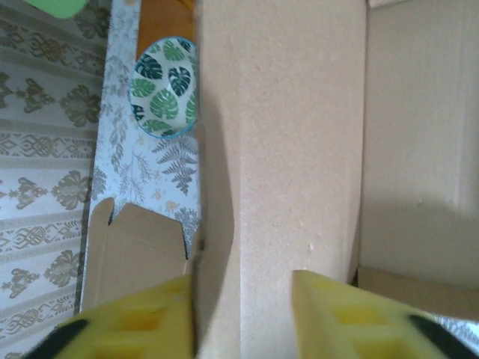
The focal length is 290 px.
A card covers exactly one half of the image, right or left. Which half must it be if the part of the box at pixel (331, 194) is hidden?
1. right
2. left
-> 1
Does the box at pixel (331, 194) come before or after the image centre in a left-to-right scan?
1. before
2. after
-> 2
